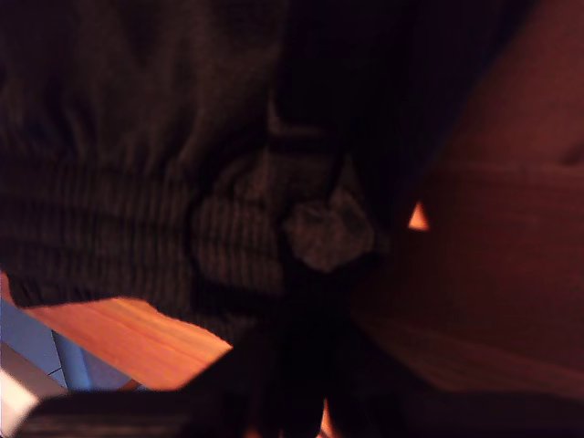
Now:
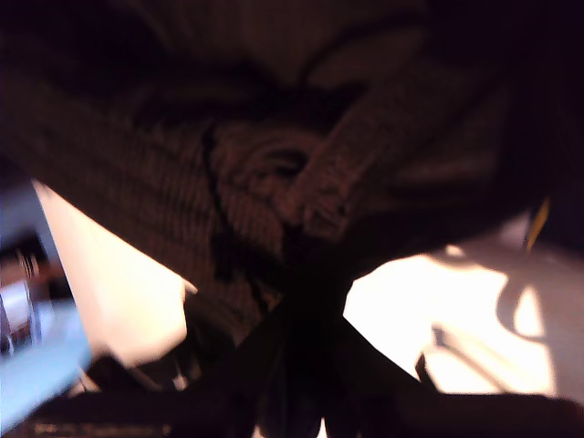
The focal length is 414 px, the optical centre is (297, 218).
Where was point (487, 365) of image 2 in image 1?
out of view
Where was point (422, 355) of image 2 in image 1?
out of view
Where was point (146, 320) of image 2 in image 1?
out of view
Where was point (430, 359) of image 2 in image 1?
out of view
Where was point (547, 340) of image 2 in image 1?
out of view
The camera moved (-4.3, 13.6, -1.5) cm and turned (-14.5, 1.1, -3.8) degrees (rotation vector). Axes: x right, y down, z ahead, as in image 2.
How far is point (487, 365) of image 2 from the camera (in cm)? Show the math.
Match in image 1: out of view, so can't triangulate
Estimated depth ≈ 23.9 cm
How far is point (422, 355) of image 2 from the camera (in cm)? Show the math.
Match in image 1: out of view, so can't triangulate
Estimated depth ≈ 26.6 cm
